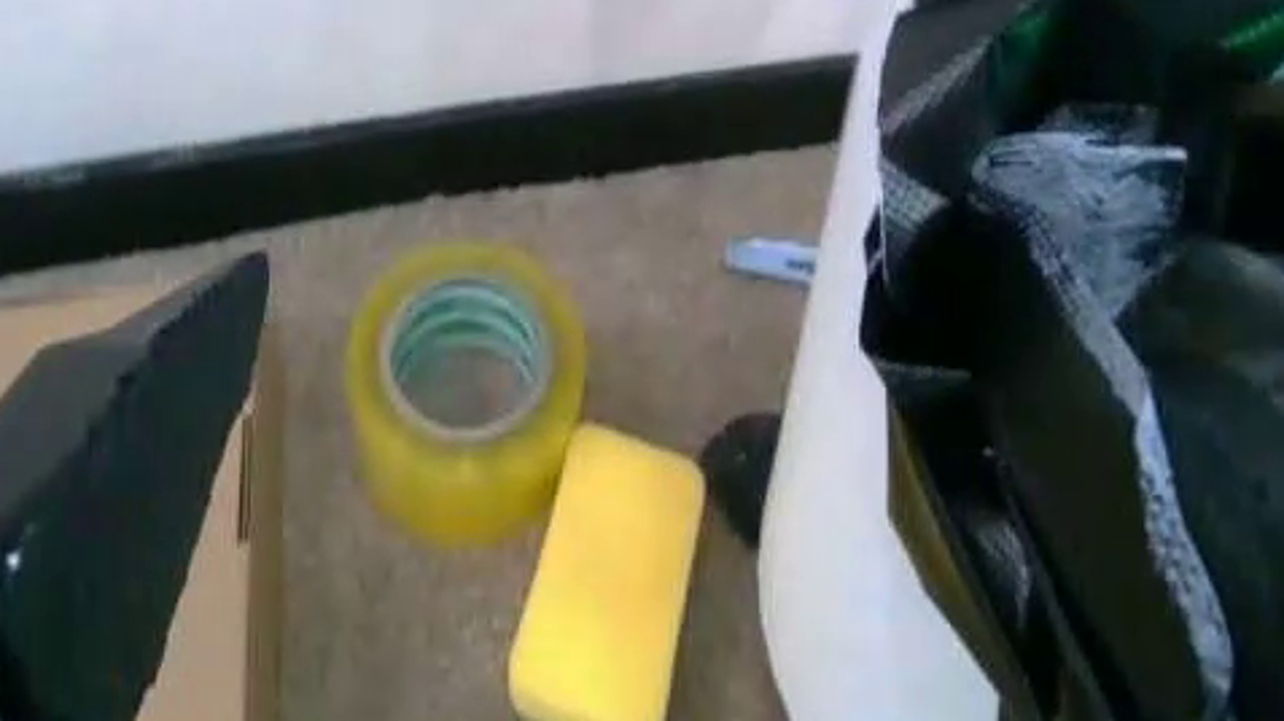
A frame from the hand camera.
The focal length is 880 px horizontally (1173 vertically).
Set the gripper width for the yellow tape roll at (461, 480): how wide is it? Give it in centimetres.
11.6
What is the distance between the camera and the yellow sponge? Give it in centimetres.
38.7
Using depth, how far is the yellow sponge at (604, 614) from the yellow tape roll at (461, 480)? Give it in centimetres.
8.1
